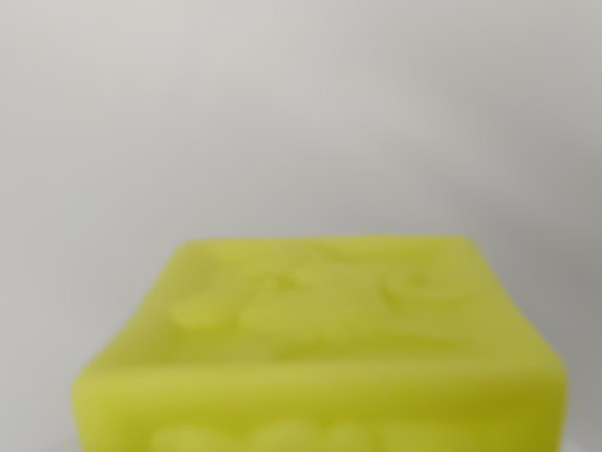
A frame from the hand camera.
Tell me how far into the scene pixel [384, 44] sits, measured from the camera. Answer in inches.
13.0 in
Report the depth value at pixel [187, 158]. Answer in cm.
35.1 cm
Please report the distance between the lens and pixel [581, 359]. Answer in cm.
37.0 cm
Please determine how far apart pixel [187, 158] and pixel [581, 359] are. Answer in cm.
26.1 cm
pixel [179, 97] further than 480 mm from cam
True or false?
false
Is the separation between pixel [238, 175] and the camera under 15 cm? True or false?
false
